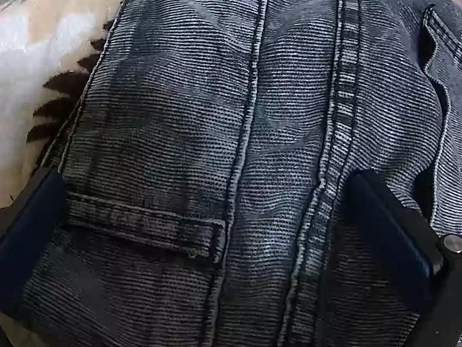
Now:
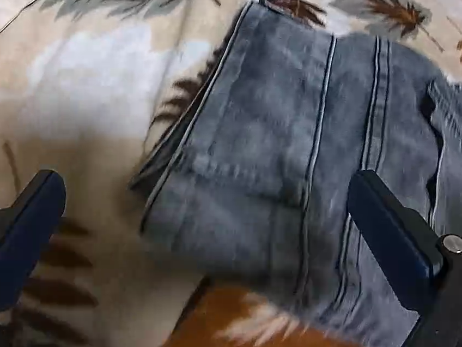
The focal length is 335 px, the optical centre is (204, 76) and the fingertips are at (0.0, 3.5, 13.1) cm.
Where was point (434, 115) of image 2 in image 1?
[435, 60]
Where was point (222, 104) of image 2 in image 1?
[103, 103]
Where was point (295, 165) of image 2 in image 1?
[206, 189]
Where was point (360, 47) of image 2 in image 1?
out of view
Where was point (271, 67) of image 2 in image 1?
[171, 32]
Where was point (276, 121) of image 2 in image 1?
[177, 117]
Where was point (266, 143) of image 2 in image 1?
[163, 156]
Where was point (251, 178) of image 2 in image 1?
[144, 216]
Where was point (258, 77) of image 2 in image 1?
[152, 52]
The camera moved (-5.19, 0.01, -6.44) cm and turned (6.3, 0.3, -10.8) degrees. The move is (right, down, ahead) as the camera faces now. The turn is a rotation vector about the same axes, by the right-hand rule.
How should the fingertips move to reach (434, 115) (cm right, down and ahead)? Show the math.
Match in image 1: (435, 60)
Lens distortion: too large to triangulate
Estimated depth ≈ 19.3 cm
Right of the camera ≈ 16.1 cm
Down from the camera ≈ 2.7 cm
Offset = (right, down, depth) - fingertips = (16.1, 2.7, 19.3) - (0.0, 3.5, 13.1) = (16.1, -0.8, 6.2) cm
Would the fingertips close on that exact spot? no
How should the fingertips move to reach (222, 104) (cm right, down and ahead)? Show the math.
Match in image 1: (103, 103)
Lens distortion: small
Without the rotation = (103, 103) rotated by (-6.3, -0.3, 10.8) degrees = (93, 120)
Shift in x = 93 - 222 = -129 px
Pixels from centre = 93 - 204 = -111 px
Depth = (focal length × move right - pixels from centre × move ahead) / shift = (335 × (-5.19) - (-111) × (-6.44)) / (-129) = (-1738.65 - 714.84) / (-129) = -2453.49 / (-129) = 19.0 cm
Right of the camera = (x - centre x) × depth / focal length = (222 - 204) × 19.0 / 335 = 1.0 cm
Down from the camera = (y - centre y) × depth / focal length = (104 - 76) × 19.0 / 335 = 1.6 cm
Offset = (right, down, depth) - fingertips = (1.0, 1.6, 19.0) - (0.0, 3.5, 13.1) = (1.0, -1.9, 5.9) cm
Would the fingertips close on that exact spot? no
